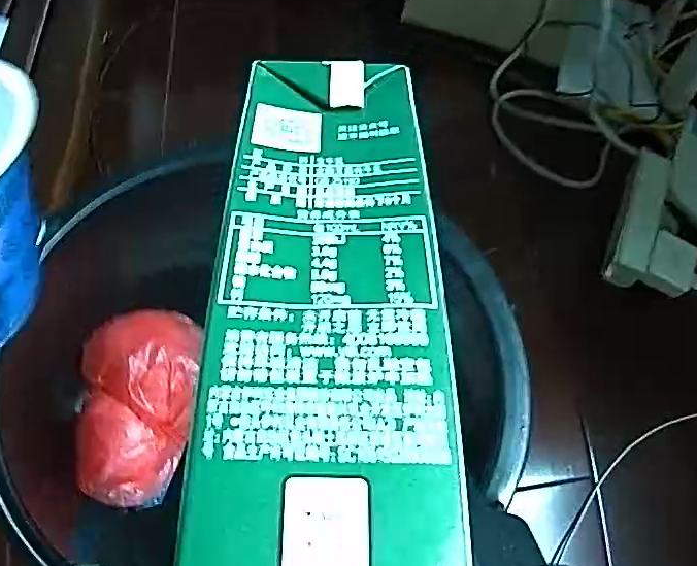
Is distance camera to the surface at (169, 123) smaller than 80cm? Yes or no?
Yes.
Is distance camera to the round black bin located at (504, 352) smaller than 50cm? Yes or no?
Yes.
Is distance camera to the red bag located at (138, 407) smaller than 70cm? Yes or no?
Yes.
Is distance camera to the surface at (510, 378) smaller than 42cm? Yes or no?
Yes.
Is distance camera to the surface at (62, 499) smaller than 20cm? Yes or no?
No.
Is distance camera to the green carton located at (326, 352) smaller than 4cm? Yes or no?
No.
